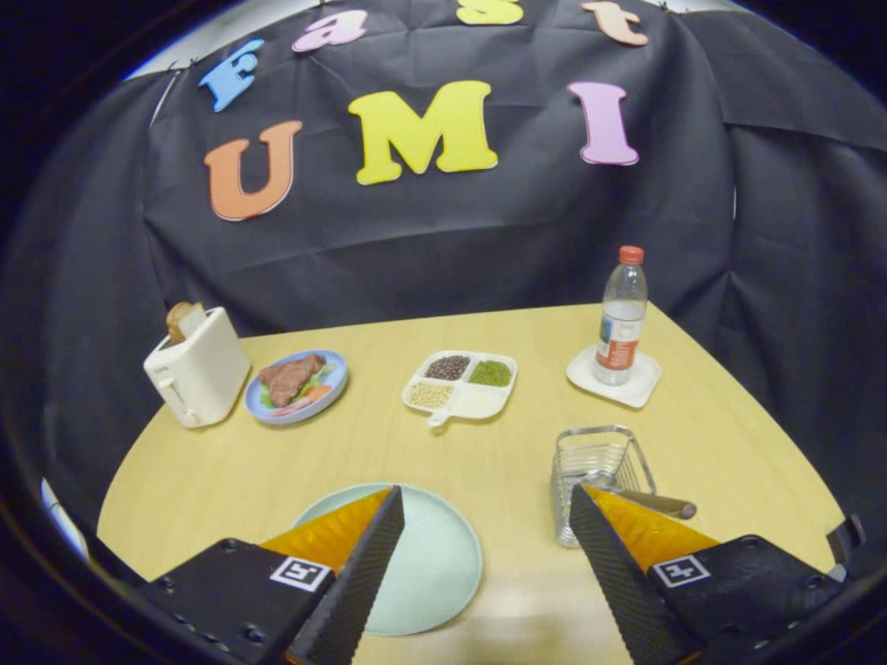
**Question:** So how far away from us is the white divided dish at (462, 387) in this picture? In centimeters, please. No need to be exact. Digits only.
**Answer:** 49

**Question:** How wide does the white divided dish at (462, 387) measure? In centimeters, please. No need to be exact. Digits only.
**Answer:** 16

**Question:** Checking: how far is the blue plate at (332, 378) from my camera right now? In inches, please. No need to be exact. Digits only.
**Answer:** 20

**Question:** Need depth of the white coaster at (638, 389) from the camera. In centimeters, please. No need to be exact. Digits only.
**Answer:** 47

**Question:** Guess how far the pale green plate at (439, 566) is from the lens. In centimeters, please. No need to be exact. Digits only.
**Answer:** 25

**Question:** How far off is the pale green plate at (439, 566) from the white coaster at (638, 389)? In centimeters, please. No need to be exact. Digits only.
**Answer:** 39

